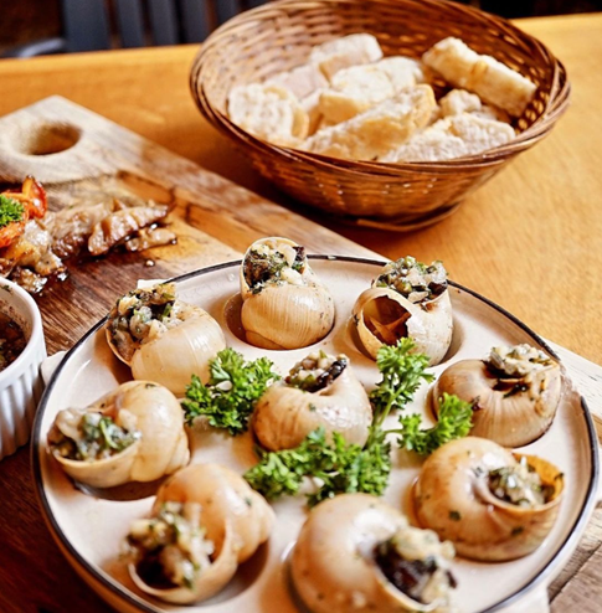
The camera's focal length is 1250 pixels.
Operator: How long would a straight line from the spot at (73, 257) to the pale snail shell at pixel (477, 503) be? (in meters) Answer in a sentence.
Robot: The straight-line distance between the spot at (73, 257) and the pale snail shell at pixel (477, 503) is 0.239 m.
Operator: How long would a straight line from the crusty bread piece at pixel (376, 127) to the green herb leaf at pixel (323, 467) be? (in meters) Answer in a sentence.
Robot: The straight-line distance between the crusty bread piece at pixel (376, 127) and the green herb leaf at pixel (323, 467) is 0.207 m.
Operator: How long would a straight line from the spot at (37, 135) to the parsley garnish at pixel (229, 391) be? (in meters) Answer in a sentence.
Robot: The straight-line distance between the spot at (37, 135) and the parsley garnish at pixel (229, 391) is 0.259 m.
